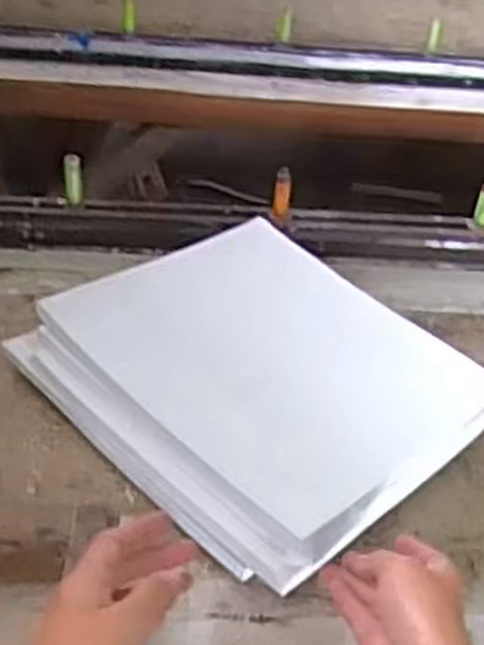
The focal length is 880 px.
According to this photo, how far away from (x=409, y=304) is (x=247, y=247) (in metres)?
0.162

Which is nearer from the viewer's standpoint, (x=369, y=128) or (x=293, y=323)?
(x=293, y=323)

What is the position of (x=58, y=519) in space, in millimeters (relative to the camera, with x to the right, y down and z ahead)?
(-108, 116, 514)

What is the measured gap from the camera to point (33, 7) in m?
1.245

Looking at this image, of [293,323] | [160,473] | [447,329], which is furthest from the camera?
[447,329]

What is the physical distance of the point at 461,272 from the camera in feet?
2.756

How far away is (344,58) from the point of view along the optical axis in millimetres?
1134

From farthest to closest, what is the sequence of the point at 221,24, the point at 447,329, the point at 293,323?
the point at 221,24, the point at 447,329, the point at 293,323

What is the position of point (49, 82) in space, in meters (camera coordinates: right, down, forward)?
(-0.243, -0.300, 1.140)

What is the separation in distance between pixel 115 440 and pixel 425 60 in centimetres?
72.4

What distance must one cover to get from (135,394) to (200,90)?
629mm

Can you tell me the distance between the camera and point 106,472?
610mm

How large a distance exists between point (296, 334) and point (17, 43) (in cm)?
63.9

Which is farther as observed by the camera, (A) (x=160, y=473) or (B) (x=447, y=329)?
(B) (x=447, y=329)

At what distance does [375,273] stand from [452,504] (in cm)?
27.6

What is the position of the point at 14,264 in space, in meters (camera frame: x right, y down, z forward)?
(-0.203, -0.051, 0.798)

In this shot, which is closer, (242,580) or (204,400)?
(242,580)

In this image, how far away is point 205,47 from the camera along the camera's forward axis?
1.116m

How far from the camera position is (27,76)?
3.617 ft

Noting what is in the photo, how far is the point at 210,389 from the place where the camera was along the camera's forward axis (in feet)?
2.042

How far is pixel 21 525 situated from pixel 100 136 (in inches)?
32.85

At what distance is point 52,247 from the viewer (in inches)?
32.34

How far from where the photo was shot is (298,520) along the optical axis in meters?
0.530
